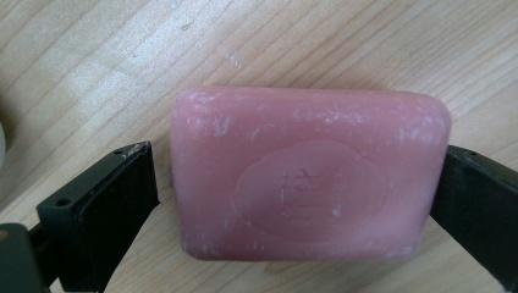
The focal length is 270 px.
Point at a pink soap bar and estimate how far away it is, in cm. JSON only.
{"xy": [308, 165], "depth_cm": 6.2}
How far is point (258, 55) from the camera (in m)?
0.089
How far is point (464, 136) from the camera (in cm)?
10.0
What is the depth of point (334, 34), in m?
0.088
